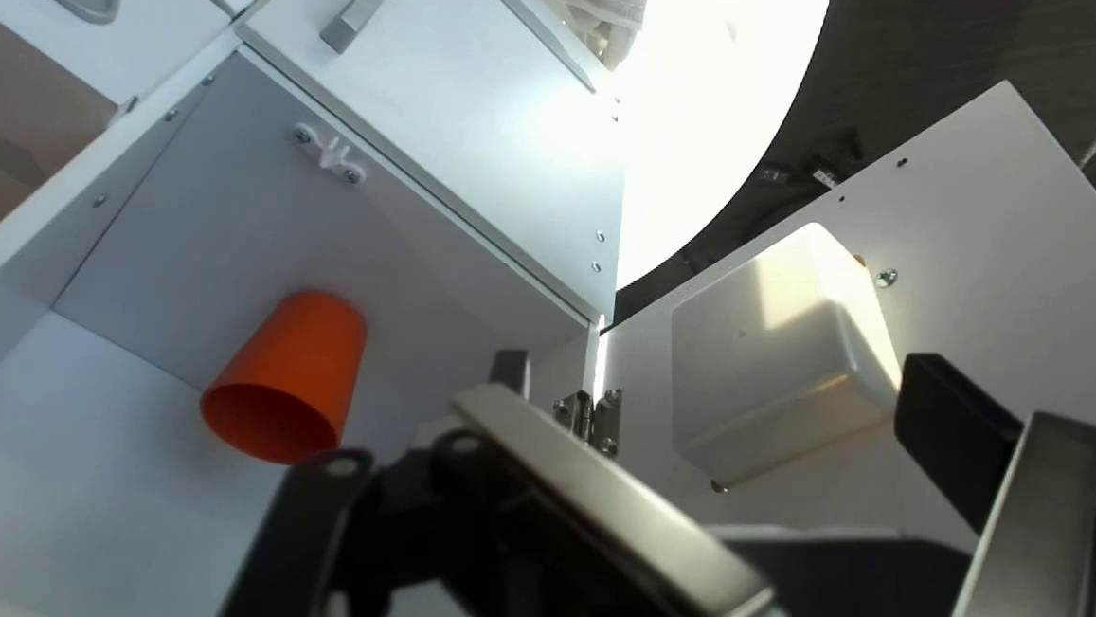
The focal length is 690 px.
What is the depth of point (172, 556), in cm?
43.9
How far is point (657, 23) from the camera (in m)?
0.627
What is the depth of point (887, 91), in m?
1.493
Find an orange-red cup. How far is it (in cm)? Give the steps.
Position in the image: (292, 380)
Edges: (248, 341), (345, 421)
Size in pixels = √((345 - 248)² + (421 - 341)²) = 126 px
Actual size ≈ 7.2 cm
Depth = focal length · actual size / size in pixels = 690 · 7.2 / 126 = 39.4 cm
